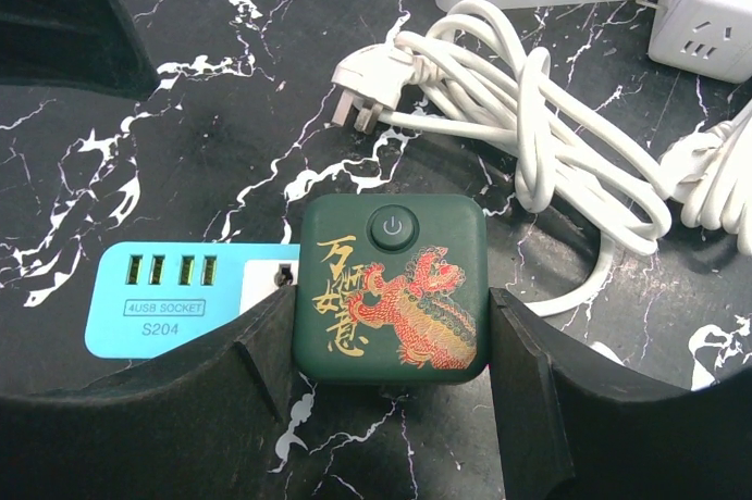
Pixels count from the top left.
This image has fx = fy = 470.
Q: Identify the one closer to the camera: the usb power strip at x=173, y=298 or the green plug at x=389, y=288.
A: It's the green plug.
Q: Jaw opening for the green plug at x=389, y=288 (centimetres)? A rough figure will do.
A: 6 centimetres, roughly.
